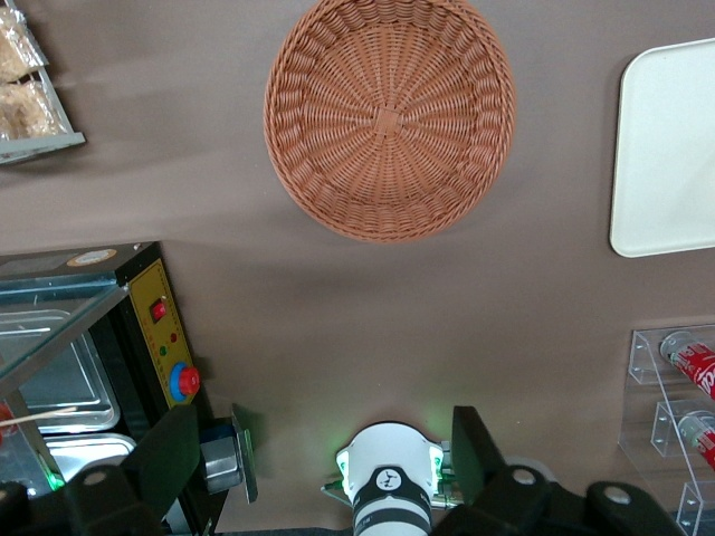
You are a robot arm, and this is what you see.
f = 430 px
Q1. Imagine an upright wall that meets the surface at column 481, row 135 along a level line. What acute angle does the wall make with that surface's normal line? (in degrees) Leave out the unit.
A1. 54

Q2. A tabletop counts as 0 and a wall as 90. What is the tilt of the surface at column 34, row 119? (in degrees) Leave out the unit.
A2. 9

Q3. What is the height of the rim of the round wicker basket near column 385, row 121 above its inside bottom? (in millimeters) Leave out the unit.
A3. 45

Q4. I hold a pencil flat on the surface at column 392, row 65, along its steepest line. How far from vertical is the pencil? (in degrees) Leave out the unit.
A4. 89

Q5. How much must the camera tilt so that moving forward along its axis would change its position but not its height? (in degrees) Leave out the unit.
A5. 67

